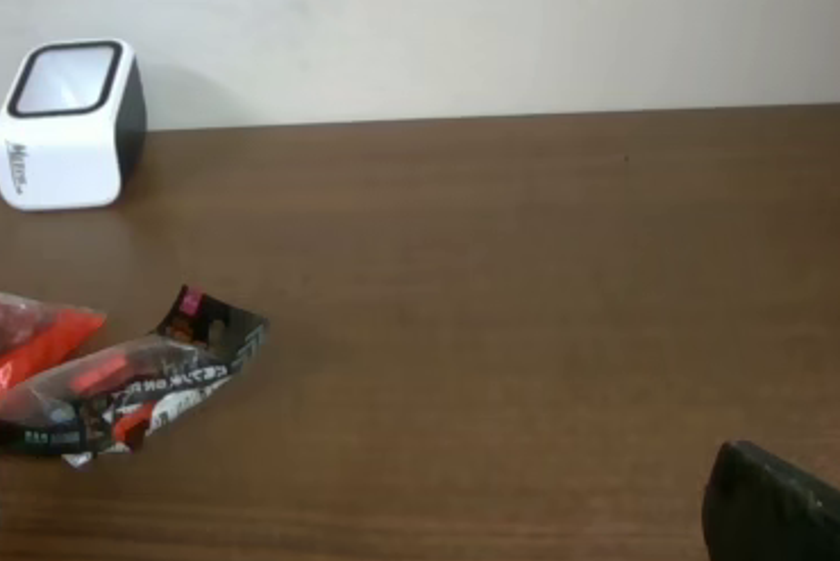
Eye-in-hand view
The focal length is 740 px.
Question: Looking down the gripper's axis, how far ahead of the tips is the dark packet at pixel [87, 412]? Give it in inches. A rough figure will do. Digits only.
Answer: 7

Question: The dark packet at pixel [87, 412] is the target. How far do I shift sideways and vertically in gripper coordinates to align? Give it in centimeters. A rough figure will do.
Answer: 11 to the left, then 14 down

